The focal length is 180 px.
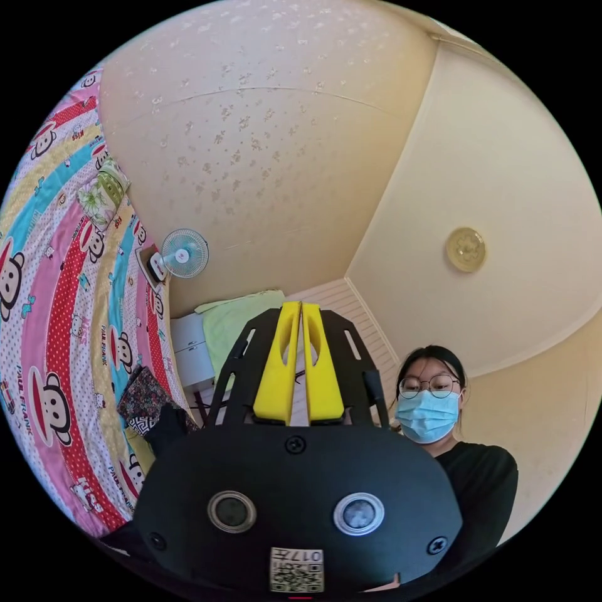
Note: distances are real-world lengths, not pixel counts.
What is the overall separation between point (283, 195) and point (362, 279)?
164.5 cm

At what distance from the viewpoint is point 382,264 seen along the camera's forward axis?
1962 millimetres

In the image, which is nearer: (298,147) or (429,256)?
(298,147)

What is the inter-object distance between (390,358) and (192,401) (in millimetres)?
2509

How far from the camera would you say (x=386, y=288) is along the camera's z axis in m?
2.046

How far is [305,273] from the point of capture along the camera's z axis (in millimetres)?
2152

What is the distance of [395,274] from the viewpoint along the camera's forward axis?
1837 mm

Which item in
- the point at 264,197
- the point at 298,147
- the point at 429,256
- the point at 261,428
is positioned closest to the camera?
the point at 261,428

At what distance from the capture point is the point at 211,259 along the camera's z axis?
1.334 m

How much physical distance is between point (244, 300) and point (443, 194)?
7.236ft

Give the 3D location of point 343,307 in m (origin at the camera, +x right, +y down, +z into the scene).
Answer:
(0.582, 0.007, 2.519)

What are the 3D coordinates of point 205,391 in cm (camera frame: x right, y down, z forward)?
(-107.9, 93.2, 165.3)

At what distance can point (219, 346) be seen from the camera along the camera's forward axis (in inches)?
63.95

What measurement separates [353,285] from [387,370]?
132.4cm

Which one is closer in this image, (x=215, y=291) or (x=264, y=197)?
(x=264, y=197)

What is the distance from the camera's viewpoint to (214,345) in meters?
1.610

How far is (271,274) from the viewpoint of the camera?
1890 millimetres

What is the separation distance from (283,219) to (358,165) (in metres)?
0.763

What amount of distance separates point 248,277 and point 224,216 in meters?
0.765

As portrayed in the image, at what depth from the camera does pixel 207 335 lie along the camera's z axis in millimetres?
1635

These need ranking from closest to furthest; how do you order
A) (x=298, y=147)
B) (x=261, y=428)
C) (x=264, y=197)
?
(x=261, y=428), (x=298, y=147), (x=264, y=197)

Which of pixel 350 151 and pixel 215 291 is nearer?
pixel 350 151

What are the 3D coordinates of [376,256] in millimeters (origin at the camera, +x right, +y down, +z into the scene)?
(883, -608, 1991)
